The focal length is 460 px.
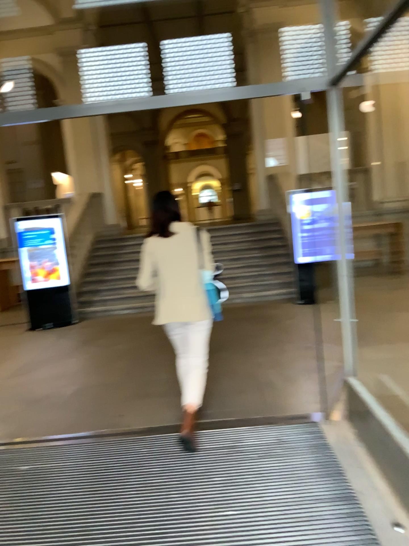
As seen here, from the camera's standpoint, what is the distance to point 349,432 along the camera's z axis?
2.97 metres

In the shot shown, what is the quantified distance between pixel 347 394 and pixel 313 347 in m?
1.83

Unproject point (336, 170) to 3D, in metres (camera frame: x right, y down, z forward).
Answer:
(0.92, -0.70, 3.19)

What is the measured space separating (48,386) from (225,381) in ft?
5.74

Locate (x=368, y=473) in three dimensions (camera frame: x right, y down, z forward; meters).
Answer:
(0.90, 1.11, 2.52)

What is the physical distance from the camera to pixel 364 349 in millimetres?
4449

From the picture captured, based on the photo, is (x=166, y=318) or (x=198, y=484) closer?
(x=198, y=484)

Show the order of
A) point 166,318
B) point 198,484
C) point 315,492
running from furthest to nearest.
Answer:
point 166,318 > point 198,484 > point 315,492

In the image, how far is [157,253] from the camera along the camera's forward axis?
3135mm

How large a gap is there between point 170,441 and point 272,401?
93 centimetres

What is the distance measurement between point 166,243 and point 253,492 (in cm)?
163

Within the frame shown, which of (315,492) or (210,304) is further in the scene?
(210,304)

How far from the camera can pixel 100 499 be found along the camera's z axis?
8.45 ft

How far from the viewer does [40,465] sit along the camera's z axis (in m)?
3.02

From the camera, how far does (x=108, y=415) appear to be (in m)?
3.68

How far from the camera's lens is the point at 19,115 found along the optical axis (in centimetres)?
317

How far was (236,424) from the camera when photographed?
10.9 feet

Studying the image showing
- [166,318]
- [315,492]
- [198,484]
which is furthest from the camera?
[166,318]

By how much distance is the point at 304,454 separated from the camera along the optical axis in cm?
283

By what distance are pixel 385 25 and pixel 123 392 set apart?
3.41 m

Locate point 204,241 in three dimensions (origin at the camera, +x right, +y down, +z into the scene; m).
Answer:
(-0.01, -0.21, 3.18)

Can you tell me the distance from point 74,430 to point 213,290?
1.54 m
